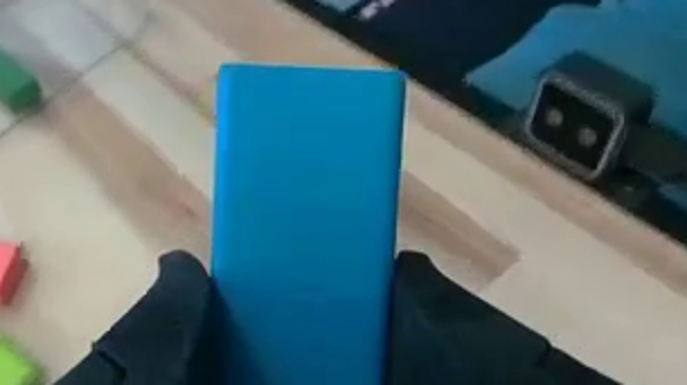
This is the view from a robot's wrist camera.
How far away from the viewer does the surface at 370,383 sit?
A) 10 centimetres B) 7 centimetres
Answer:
A) 10 centimetres
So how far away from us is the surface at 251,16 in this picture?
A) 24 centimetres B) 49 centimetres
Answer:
B) 49 centimetres
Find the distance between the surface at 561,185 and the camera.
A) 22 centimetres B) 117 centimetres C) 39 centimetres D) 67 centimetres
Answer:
C) 39 centimetres
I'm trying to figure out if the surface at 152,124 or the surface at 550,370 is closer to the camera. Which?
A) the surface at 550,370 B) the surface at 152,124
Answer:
A) the surface at 550,370
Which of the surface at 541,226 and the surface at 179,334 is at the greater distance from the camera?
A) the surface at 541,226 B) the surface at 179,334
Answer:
A) the surface at 541,226
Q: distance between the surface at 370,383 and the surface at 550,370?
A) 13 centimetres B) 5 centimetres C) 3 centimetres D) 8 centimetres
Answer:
C) 3 centimetres
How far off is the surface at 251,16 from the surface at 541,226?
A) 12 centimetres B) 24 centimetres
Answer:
B) 24 centimetres
